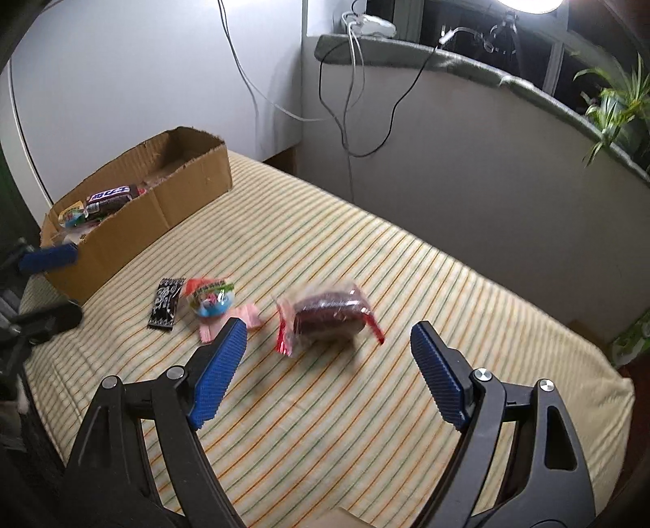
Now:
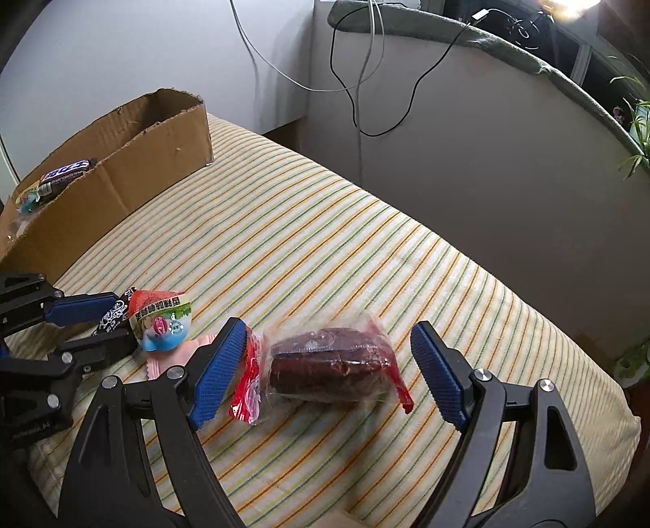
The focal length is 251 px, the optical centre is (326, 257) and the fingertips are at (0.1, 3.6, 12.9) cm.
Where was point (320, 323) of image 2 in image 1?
[324, 289]
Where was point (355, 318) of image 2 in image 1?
[346, 285]
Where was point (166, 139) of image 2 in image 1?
[199, 171]
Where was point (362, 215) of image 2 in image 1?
[348, 221]
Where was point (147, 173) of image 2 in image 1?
[185, 197]
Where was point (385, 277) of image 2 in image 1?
[365, 261]
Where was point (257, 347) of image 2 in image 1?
[283, 308]
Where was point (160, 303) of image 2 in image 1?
[211, 284]
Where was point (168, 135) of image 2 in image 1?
[201, 169]
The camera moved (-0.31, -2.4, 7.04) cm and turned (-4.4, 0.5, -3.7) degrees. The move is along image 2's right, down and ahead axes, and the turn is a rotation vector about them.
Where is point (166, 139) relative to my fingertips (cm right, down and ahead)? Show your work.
Same point in image 1: (199, 171)
Lens distortion: too large to triangulate
Depth by eye ≈ 15.4 cm
Right of the camera ≈ -12.8 cm
Down from the camera ≈ -9.4 cm
Offset = (right, down, depth) - fingertips = (-12.8, -9.4, 15.4) - (0.1, 3.6, 12.9) = (-12.9, -13.0, 2.5) cm
Is that point where the fingertips would close? no
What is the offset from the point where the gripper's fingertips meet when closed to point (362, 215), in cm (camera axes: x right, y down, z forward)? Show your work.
Same point in image 1: (348, 221)
Lens distortion: small
Without the rotation = (348, 221) rotated by (4.4, -0.5, 3.7) degrees = (349, 203)
Parallax in x = 349 - 362 = -13 px
Pixels from centre = 349 - 326 = 23 px
Depth = (focal length × move right - pixels from centre × move ahead) / parallax = (251 × (-0.31) - 23 × 7.04) / (-13) = (-77.81 - 161.92) / (-13) = -239.73 / (-13) = 18.4 cm
Right of the camera = (x - centre x) × depth / focal length = (362 - 326) × 18.4 / 251 = 2.6 cm
Down from the camera = (y - centre y) × depth / focal length = (215 - 257) × 18.4 / 251 = -3.1 cm
Offset = (right, down, depth) - fingertips = (2.6, -3.1, 18.4) - (0.1, 3.6, 12.9) = (2.5, -6.7, 5.5) cm
Is that point where the fingertips would close? no
